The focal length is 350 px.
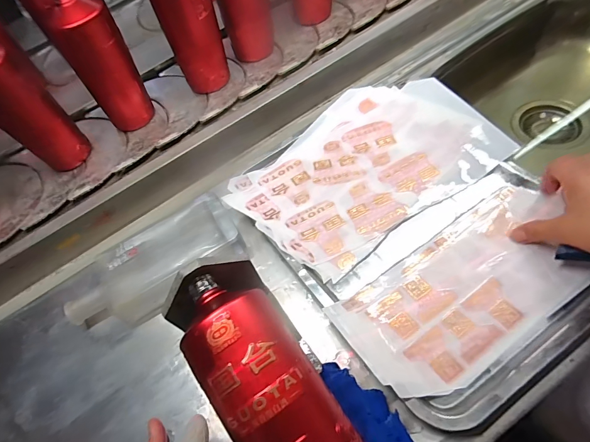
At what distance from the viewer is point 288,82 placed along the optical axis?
1.959 ft

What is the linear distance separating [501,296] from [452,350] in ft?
0.258

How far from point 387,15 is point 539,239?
480 millimetres

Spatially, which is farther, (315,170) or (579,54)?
(579,54)

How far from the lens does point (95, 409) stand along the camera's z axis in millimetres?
376

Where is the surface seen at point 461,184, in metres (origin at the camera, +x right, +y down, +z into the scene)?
(0.205, -0.045, 0.463)

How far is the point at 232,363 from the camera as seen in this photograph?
9.82 inches

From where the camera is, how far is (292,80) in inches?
23.55

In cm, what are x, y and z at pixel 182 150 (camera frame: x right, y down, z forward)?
(-18.2, -11.4, 54.9)

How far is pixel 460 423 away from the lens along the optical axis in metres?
0.316

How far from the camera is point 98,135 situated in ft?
1.960

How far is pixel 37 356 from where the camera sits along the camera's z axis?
1.422 ft

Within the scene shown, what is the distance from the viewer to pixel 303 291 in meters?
0.418

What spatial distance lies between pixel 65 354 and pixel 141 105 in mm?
396

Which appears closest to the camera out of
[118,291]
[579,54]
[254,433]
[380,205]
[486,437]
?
[254,433]

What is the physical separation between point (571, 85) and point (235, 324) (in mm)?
714

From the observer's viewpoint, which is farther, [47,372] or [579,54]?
[579,54]

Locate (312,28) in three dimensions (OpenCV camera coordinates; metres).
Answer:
(0.030, -0.354, 0.652)

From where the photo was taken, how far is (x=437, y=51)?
1.971ft

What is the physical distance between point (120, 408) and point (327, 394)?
25.2 centimetres

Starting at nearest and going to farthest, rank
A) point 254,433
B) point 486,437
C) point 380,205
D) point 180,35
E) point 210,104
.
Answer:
point 254,433
point 486,437
point 380,205
point 180,35
point 210,104

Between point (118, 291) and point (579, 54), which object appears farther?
point (579, 54)

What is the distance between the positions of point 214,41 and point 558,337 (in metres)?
0.574
